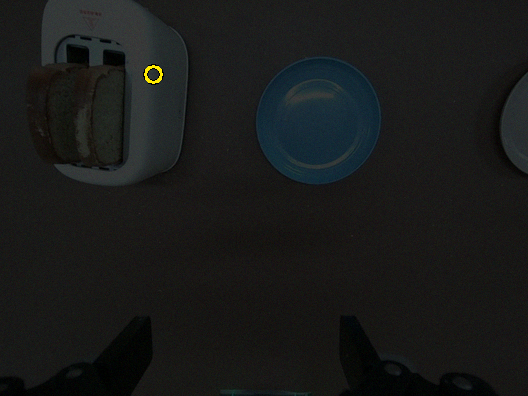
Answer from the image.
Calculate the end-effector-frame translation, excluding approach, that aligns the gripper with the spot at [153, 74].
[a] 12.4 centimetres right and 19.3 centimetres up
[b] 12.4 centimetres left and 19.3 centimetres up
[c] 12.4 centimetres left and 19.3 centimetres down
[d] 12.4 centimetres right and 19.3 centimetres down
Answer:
[b] 12.4 centimetres left and 19.3 centimetres up
